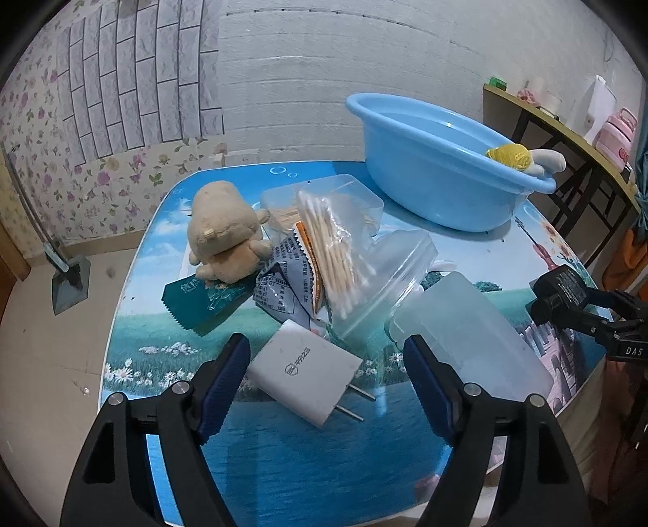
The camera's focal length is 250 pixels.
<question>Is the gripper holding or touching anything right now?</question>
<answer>No, the gripper isn't holding anything; there is nothing gripped between its jaws.</answer>
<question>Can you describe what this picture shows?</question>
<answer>A black gripper reaches toward a table printed with a scenic picture, which holds a plush toy, packets, a white plug, clear plastic containers, cotton swabs and a blue basin, with a patterned wall behind.</answer>
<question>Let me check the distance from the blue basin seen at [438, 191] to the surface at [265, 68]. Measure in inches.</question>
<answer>The distance is about 25.5 inches.</answer>
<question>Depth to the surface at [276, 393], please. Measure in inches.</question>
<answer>It's 4.0 inches away.</answer>
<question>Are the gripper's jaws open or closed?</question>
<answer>The gripper's jaws are open, with a wide gap between them.</answer>
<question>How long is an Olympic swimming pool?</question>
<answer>50 metres</answer>
